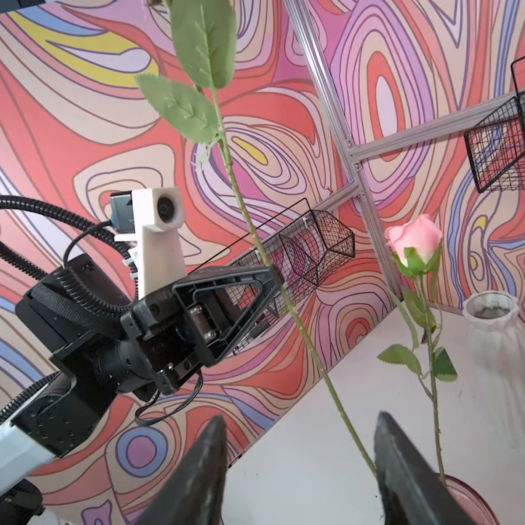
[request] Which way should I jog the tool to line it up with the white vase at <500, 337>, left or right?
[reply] Right
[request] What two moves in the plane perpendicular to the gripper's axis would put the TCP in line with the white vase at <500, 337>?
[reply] 286 millimeters right, 181 millimeters down
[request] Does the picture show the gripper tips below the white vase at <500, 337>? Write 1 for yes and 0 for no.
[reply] 1
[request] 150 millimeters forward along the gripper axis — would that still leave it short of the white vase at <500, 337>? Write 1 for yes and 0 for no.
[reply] 1
